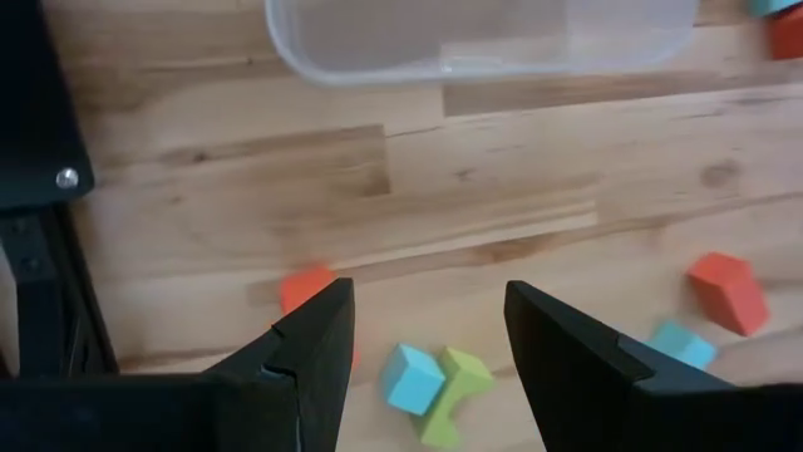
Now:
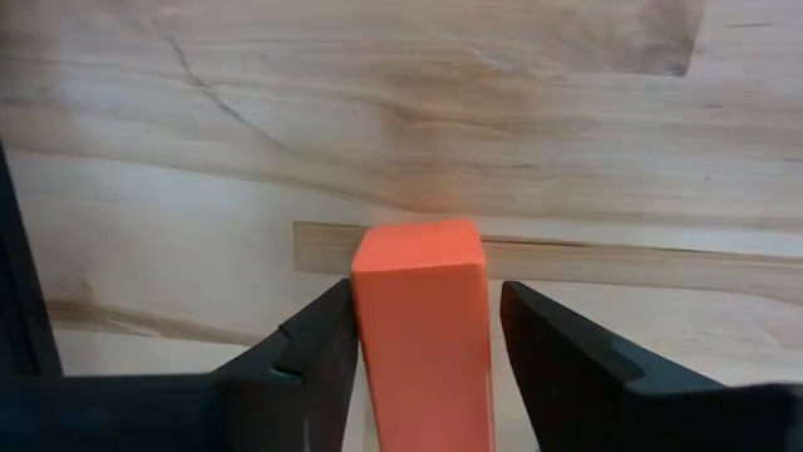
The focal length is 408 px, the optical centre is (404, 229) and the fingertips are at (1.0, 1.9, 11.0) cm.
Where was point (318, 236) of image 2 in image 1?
[257, 288]
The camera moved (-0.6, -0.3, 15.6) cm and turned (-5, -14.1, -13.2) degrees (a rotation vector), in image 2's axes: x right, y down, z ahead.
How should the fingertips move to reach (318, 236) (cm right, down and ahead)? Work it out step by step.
Same point in image 1: (257, 288)
Lens distortion: small
Without the rotation = (257, 288) rotated by (5, 14.1, 13.2) degrees = (358, 228)
Disparity in x = 358 - 318 = 40 px
Pixels from centre = 358 - 404 = -46 px
Depth = (focal length * move right - pixels from centre * move ahead) / disparity = (408 * (-0.6) - (-46) * 15.6) / 40 = (-244.8 - (-717.6)) / 40 = 472.8 / 40 = 11.8 cm
Right of the camera = (x - centre x) * depth / focal length = (318 - 404) * 11.8 / 408 = -2.5 cm
Down from the camera = (y - centre y) * depth / focal length = (236 - 229) * 11.8 / 408 = 0.2 cm
Offset = (right, down, depth) - fingertips = (-2.5, 0.2, 11.8) - (1.0, 1.9, 11.0) = (-3.5, -1.7, 0.8) cm
Between the fingers? maybe
